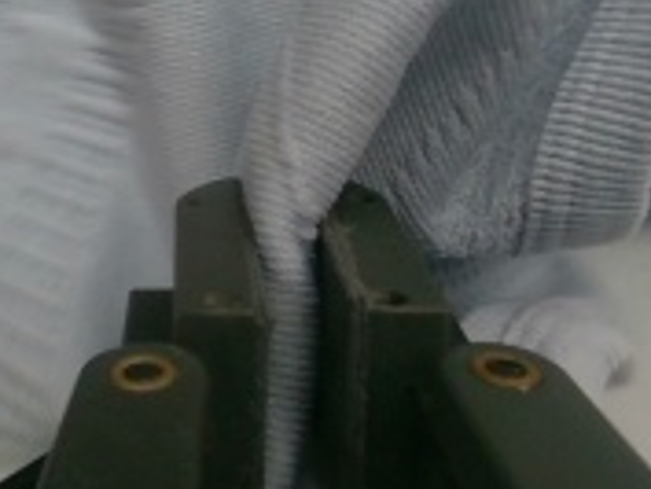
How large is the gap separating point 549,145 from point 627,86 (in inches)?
0.41

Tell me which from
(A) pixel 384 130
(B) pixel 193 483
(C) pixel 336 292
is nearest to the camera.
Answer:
(B) pixel 193 483

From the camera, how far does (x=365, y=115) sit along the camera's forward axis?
0.322ft

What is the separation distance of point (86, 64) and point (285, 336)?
72mm

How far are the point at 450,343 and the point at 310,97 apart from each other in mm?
35

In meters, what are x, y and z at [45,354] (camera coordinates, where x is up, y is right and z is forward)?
(-0.018, -0.045, 0.125)

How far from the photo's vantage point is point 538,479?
0.062 meters

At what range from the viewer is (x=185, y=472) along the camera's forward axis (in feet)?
0.194

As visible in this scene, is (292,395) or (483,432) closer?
(483,432)

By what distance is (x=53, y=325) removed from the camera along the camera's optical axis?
0.407ft

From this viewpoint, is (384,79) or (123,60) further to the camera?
(123,60)

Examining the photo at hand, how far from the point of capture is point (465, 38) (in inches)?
4.04

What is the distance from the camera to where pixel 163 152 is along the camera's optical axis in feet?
0.411

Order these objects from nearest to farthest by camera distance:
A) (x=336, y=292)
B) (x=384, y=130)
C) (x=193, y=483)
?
(x=193, y=483)
(x=336, y=292)
(x=384, y=130)

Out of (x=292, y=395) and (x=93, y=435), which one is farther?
(x=292, y=395)

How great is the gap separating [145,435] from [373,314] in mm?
26

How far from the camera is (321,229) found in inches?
3.76

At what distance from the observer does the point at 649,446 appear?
6.18 inches

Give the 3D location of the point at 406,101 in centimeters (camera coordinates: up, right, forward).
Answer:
(1.9, 1.0, 11.0)

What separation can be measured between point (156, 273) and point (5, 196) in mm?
35

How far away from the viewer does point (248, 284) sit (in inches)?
3.23

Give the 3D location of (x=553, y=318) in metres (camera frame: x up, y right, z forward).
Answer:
(-0.013, 0.040, 0.152)

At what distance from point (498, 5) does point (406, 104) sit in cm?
1.8
